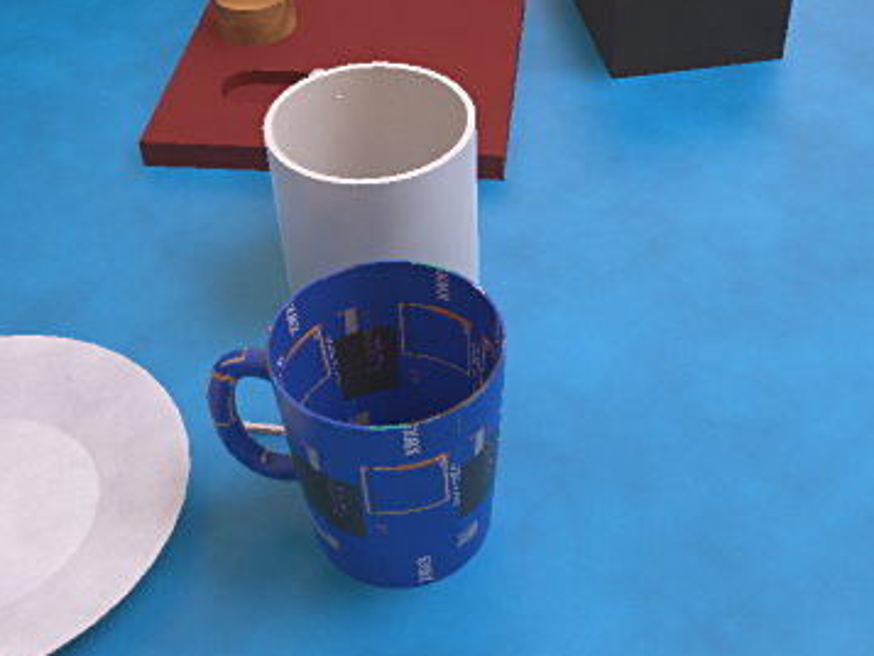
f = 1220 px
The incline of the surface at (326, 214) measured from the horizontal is 90°.
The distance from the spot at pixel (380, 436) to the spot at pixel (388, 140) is 8.6 inches.
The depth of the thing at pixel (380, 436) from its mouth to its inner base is 3.3 inches.
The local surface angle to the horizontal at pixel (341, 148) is 90°.
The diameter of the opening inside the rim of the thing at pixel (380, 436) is 3.0 inches.
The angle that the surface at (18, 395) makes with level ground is 24°.
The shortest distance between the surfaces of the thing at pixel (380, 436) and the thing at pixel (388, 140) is 2.0 inches.
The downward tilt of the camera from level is 44°.
